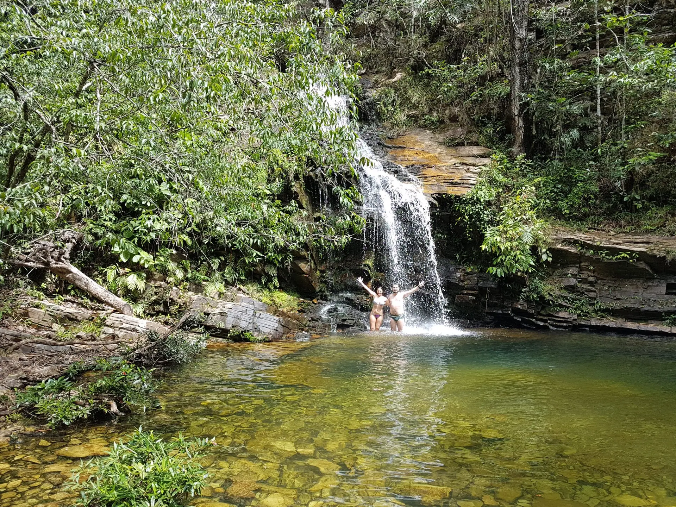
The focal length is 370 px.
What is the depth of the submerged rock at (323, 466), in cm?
311.3
